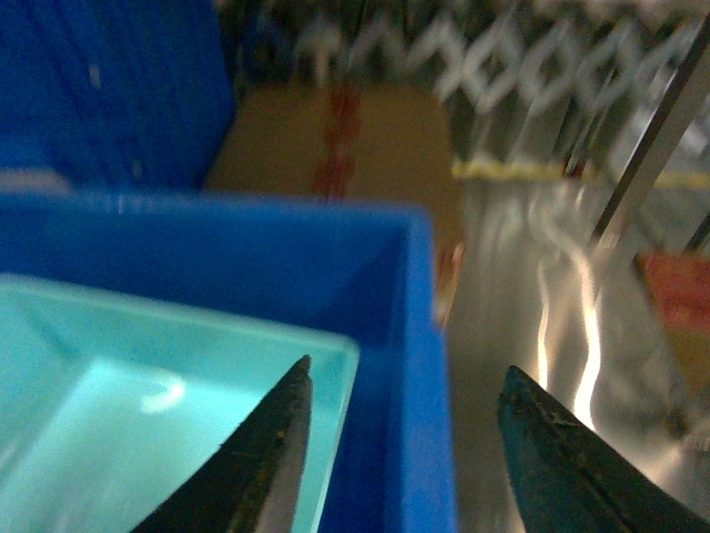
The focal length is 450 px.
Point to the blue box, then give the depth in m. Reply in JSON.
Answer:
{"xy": [134, 379], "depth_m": 0.417}

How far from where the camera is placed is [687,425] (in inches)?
22.79

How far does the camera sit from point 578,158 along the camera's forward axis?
1513 mm

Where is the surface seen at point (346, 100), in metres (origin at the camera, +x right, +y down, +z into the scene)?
(-0.027, -0.334, 0.835)

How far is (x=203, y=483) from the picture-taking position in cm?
6.5

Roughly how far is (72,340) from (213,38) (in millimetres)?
558

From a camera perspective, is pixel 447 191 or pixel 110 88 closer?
pixel 110 88

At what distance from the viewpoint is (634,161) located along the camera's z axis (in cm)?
73.8

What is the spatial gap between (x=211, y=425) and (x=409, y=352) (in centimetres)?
22.4

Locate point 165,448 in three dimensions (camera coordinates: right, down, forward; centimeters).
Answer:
(-16.6, 14.5, 37.6)

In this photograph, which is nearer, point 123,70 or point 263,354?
point 263,354

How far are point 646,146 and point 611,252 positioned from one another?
0.202 metres

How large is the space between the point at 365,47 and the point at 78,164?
582mm

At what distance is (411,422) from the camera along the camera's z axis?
0.225 m

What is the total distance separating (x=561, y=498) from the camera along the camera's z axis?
0.073 metres

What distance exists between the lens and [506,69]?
2.854 ft

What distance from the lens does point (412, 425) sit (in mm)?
223

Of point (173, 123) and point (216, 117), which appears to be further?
point (216, 117)
